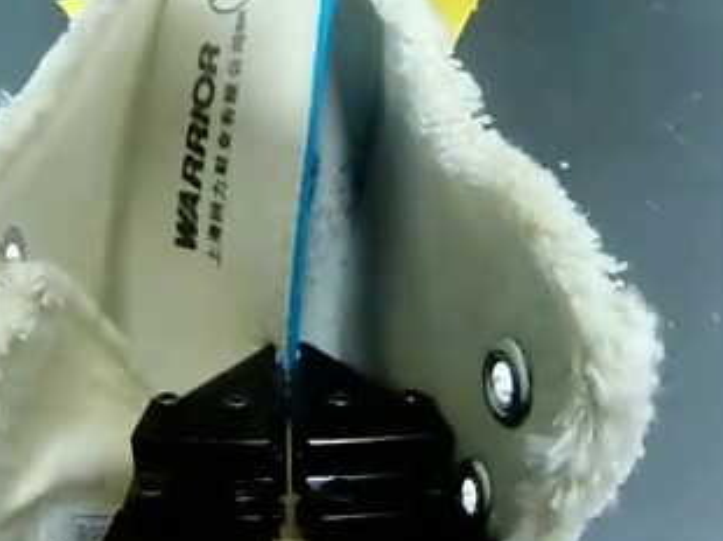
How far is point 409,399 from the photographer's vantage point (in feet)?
0.300

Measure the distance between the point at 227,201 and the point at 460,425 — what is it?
0.065 m

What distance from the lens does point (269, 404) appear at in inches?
3.51

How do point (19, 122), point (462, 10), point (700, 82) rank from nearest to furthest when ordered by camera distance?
point (19, 122) → point (462, 10) → point (700, 82)

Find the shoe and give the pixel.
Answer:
(556, 304)

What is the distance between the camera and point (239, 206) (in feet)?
0.331

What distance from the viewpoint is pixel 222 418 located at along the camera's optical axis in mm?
83

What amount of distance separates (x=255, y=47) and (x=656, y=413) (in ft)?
0.583

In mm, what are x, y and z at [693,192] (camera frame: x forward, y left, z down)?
(143, -118, -20)

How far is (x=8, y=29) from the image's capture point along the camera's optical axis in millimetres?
149

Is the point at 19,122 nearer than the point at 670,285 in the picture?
Yes

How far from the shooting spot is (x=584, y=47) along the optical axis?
138mm

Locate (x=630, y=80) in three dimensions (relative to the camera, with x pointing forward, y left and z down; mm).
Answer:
(139, -93, -58)

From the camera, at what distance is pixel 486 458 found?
7.4 centimetres

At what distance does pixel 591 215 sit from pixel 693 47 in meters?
0.076

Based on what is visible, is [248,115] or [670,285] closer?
[248,115]

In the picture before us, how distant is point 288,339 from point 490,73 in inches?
3.96

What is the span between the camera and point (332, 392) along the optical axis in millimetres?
94
